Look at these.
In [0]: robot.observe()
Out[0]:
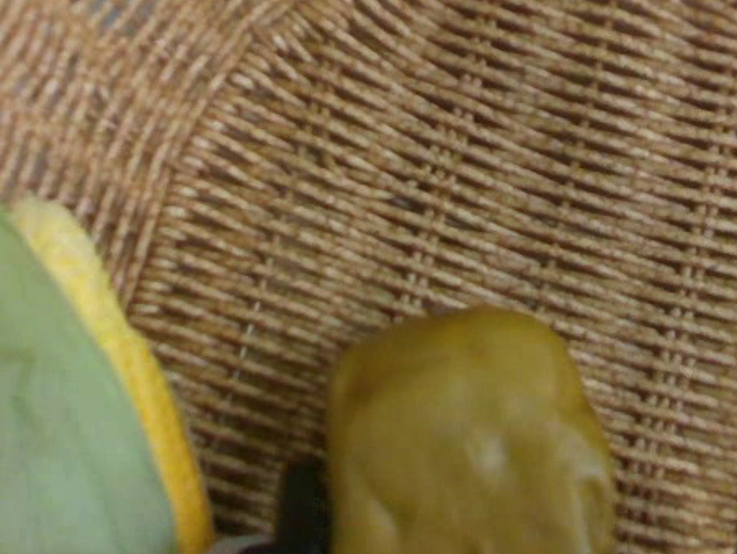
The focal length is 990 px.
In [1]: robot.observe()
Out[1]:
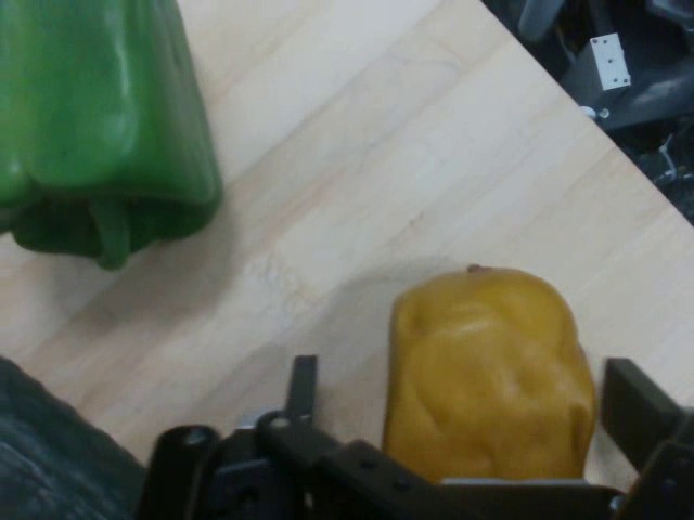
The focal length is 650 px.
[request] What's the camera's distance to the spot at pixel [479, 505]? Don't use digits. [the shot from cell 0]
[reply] Seven inches
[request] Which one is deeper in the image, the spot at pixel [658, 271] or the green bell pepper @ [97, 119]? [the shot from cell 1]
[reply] The spot at pixel [658, 271]
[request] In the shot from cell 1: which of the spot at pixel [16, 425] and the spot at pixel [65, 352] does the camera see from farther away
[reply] The spot at pixel [65, 352]
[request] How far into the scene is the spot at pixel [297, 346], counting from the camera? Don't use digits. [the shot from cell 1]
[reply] Eight inches
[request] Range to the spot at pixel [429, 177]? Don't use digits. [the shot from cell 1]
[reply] Nine inches
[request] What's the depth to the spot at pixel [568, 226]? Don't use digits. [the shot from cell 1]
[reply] Eight inches
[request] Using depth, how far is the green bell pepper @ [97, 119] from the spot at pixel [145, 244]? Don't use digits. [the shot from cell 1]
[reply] Two inches
